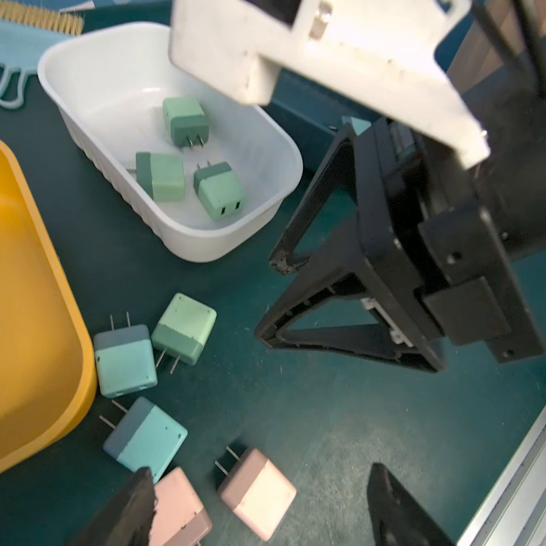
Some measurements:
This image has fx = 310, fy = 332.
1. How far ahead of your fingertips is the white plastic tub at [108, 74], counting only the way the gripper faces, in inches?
12.9
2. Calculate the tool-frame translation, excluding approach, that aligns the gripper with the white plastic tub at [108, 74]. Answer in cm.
16.5 to the left, 13.5 up
